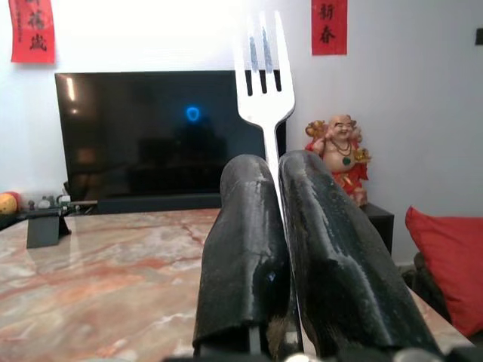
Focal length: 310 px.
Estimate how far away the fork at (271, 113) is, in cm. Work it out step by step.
Real size ≈ 1.9 cm
Opposite edges: (241, 116), (292, 112)
Size in the image = √((292 − 241)² + (116 − 112)²) = 51 px
Distance from the camera = focal length × real size / size in the image = 310 × 1.9 / 51 = 11.5 cm
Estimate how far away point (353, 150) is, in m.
1.489
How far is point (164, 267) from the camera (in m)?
0.551
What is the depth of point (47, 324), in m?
0.399
